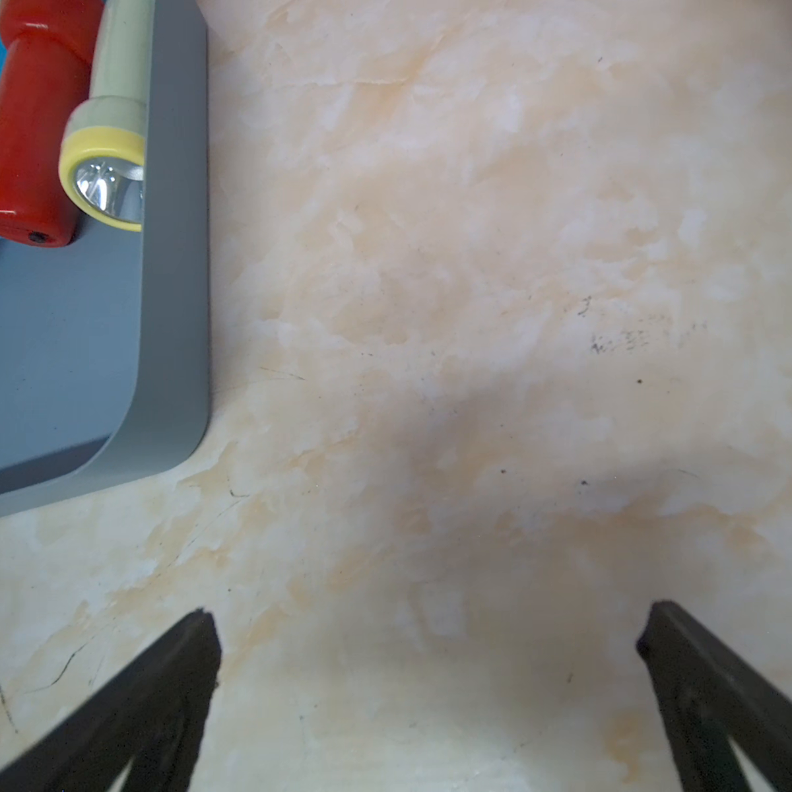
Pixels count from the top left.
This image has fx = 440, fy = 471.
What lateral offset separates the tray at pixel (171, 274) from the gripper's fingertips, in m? Left by 0.103 metres.
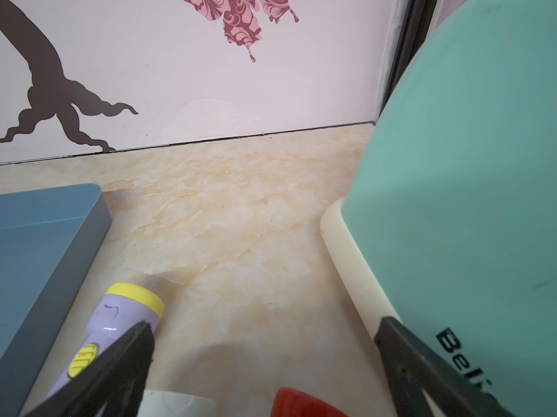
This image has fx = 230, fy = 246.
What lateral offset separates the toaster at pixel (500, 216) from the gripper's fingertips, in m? Right by 0.087 metres.
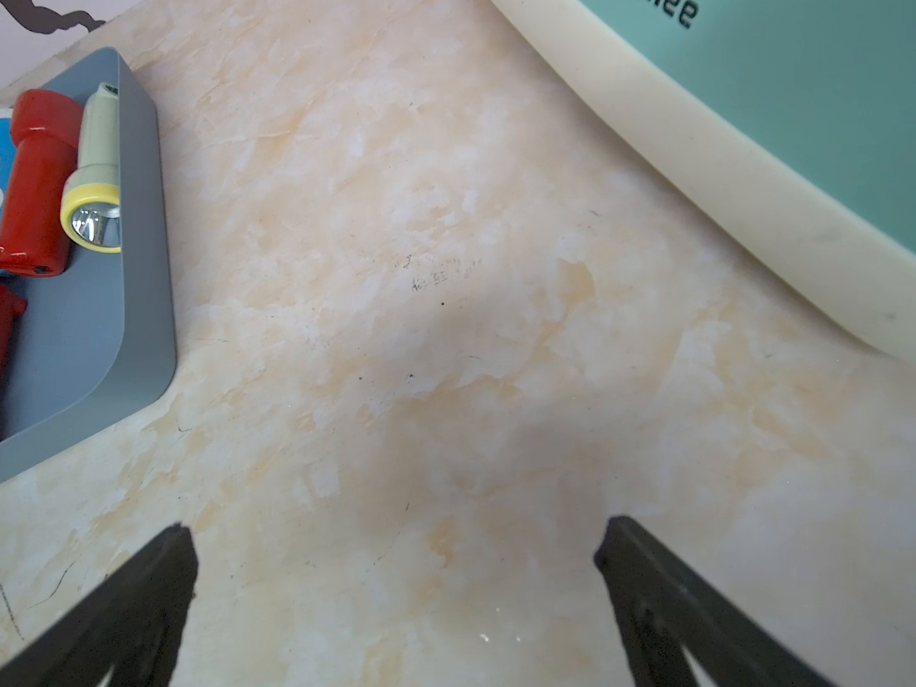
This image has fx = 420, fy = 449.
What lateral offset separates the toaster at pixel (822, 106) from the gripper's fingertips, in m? Right by 0.119 metres.
